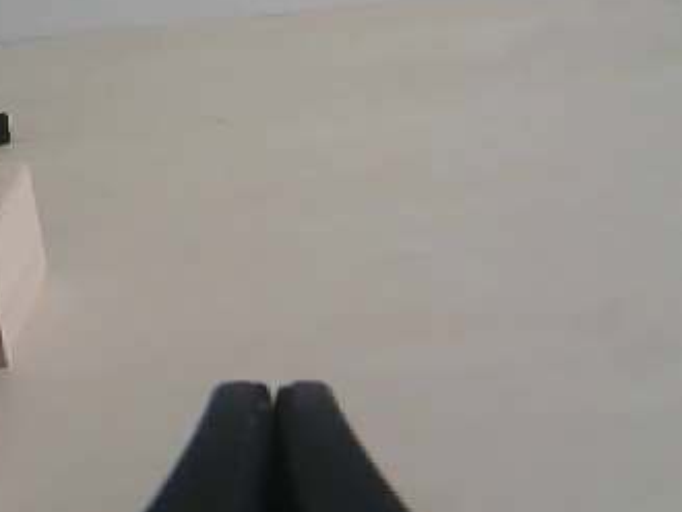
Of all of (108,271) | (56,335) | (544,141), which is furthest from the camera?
(544,141)

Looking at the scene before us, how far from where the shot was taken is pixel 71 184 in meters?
0.511

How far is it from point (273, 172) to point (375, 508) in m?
0.437

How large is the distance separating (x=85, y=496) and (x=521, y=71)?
1.274 ft

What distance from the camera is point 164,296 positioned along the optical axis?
0.435m

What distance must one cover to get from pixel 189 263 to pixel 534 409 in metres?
0.164

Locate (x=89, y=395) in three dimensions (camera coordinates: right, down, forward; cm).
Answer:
(-9.5, 5.3, 38.5)

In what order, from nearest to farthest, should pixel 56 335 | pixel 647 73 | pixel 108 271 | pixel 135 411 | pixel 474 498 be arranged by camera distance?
pixel 474 498, pixel 135 411, pixel 56 335, pixel 108 271, pixel 647 73

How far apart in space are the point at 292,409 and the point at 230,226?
14.75 inches

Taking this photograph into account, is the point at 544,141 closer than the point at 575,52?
Yes

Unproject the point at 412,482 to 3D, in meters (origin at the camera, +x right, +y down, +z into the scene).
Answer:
(0.023, 0.075, 0.353)

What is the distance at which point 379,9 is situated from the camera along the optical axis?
2.308 ft

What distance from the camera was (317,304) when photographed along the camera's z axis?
43.2 cm

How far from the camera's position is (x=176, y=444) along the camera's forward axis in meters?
0.366

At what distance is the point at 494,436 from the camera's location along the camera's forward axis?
372 mm

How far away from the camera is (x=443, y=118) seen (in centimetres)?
57.0

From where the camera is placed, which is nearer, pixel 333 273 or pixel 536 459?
pixel 536 459

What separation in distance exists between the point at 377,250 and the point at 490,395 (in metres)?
0.101

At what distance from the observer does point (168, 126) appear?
563 millimetres

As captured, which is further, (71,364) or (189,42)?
(189,42)

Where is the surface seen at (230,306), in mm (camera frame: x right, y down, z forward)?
(-47, 21, 431)

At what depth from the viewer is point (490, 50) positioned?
646 millimetres

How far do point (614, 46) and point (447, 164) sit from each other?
0.189 metres
